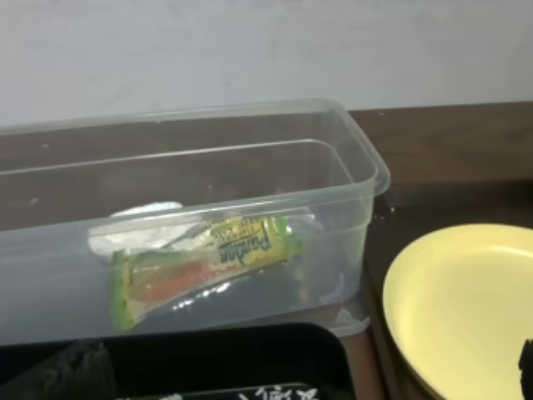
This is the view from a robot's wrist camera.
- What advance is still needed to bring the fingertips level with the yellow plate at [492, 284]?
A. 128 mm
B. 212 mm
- B. 212 mm
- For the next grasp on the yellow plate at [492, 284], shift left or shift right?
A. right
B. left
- A. right
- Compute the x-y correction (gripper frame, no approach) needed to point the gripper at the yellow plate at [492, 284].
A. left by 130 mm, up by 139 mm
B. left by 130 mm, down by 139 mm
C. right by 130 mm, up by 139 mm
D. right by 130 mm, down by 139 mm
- D. right by 130 mm, down by 139 mm
